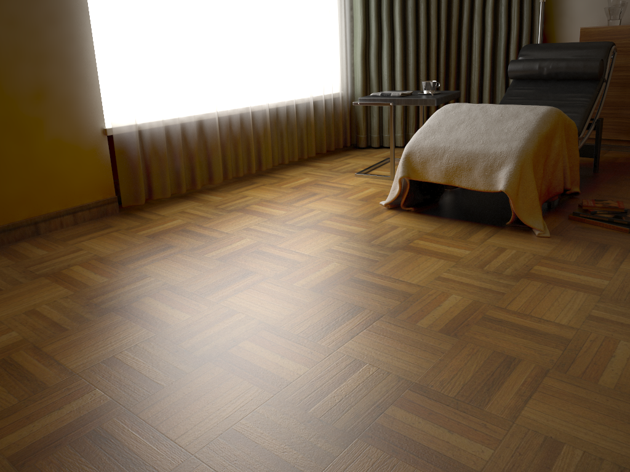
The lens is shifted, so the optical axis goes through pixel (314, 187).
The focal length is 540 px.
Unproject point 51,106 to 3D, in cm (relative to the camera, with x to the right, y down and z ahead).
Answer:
(-130, -40, 269)

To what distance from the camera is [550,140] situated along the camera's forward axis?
8.54 ft

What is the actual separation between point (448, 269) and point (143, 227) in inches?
60.6

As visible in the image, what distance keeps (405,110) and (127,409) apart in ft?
11.6

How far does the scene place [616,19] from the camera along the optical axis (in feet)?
12.9

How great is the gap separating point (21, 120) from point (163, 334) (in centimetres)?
149

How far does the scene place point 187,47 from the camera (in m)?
3.12

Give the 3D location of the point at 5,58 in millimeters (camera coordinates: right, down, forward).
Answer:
(-1422, -591, 2500)

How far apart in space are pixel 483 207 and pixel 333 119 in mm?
1718

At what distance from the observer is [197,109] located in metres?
3.29

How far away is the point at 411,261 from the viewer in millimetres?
2188

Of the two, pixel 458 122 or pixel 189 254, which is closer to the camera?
pixel 189 254

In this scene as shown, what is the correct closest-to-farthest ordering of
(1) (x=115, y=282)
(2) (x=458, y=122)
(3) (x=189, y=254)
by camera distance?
(1) (x=115, y=282) → (3) (x=189, y=254) → (2) (x=458, y=122)

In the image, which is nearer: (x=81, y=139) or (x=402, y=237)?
(x=402, y=237)

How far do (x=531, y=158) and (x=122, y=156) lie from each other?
2070mm

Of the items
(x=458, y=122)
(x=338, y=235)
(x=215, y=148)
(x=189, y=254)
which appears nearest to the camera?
(x=189, y=254)

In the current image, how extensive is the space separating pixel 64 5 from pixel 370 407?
2391 mm

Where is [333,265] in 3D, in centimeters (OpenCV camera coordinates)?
(8, 31, 219)

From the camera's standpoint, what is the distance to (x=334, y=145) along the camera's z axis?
4.39m

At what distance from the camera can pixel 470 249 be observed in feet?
7.48

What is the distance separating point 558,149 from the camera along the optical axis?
266 cm

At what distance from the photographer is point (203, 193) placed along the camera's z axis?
3356mm

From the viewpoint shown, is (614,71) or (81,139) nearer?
(81,139)
